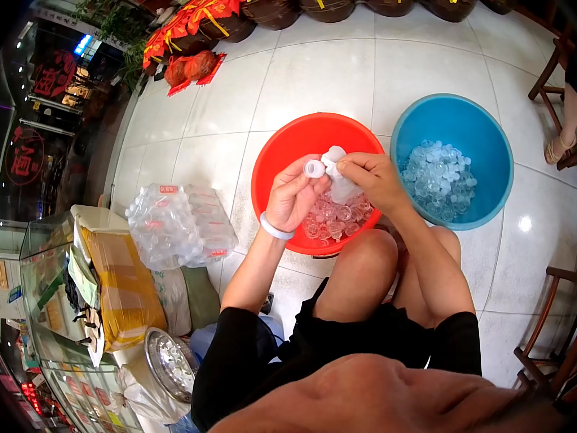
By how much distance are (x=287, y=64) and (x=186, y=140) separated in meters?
0.747

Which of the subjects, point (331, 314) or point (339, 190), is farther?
point (331, 314)

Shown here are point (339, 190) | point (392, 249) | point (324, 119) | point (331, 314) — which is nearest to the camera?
point (339, 190)

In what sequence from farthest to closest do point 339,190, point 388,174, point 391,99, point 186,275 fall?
point 186,275 > point 391,99 > point 339,190 > point 388,174

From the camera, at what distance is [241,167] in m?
1.034

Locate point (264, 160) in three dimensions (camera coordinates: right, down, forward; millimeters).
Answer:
(-64, -152, 583)

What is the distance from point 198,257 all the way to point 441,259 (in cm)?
85.8

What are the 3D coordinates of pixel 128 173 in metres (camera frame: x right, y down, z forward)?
(-1.413, -0.375, 1.555)

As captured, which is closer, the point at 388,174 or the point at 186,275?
the point at 388,174

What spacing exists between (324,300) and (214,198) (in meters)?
0.805

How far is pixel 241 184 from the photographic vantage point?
101.4 cm

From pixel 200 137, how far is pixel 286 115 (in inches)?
22.06

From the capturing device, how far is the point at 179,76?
1.281 m

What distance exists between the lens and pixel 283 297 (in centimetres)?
88.4

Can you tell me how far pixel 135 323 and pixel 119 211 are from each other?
1494mm

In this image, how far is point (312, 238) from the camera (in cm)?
67.0

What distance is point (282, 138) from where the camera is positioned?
563 millimetres

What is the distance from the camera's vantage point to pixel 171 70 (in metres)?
1.223

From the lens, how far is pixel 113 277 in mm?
568

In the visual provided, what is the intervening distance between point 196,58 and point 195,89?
238mm

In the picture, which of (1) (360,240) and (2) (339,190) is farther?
(1) (360,240)

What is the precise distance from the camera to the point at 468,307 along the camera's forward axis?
23.2cm

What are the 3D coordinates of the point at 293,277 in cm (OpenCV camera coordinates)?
(1.9, 24.4, 87.0)
